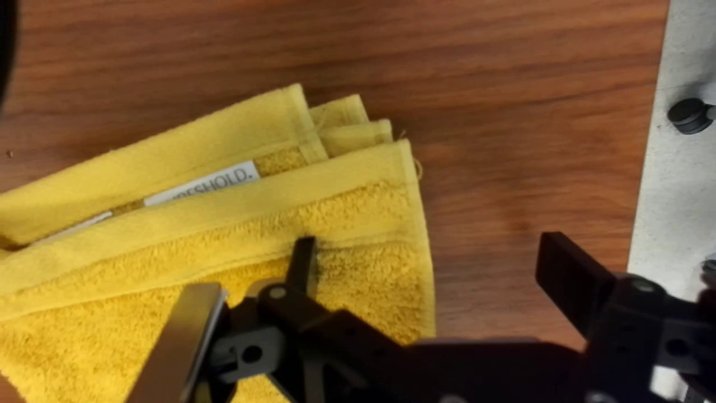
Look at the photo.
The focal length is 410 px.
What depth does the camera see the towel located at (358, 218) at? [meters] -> 0.16 m from the camera.
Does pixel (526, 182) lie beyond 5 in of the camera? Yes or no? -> yes
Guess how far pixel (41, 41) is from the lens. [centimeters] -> About 16 cm from the camera.
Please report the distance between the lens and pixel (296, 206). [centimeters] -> Depth: 15 cm.
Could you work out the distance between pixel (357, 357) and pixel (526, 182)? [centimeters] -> Somewhere around 14 cm.
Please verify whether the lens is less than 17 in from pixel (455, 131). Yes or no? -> yes
